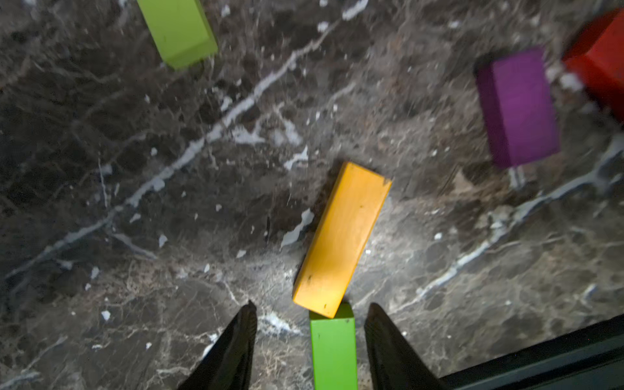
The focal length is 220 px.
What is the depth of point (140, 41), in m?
0.136
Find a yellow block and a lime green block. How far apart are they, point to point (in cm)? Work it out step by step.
Yellow block: pixel (360, 188), depth ≈ 13.1 cm
Lime green block: pixel (178, 26), depth ≈ 12.1 cm
Offset across the image ≈ 13.3 cm
Depth offset = 13.1 - 12.1 = 1.0 cm
Straight-line distance = √(offset across the image² + depth offset²) = √(13.3² + 1.0²) = 13.3 cm
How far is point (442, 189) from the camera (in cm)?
14.6
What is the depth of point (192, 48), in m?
0.124
